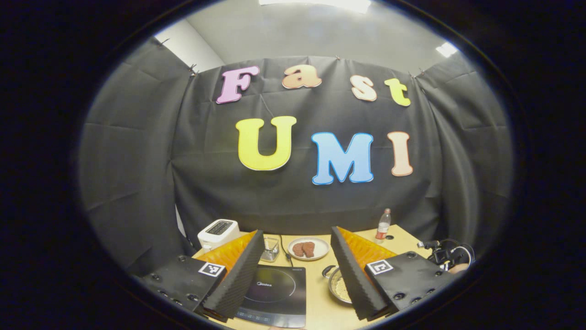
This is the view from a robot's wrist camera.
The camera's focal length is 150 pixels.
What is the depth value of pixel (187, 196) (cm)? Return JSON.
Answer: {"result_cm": 82.4}
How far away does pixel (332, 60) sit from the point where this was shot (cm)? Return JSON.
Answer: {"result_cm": 76.4}
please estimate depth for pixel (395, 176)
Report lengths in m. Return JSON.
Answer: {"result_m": 0.761}
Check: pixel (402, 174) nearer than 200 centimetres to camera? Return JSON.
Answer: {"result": true}
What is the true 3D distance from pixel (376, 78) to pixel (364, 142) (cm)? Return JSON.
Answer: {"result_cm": 60.2}
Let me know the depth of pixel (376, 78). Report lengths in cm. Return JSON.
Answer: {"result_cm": 74.6}
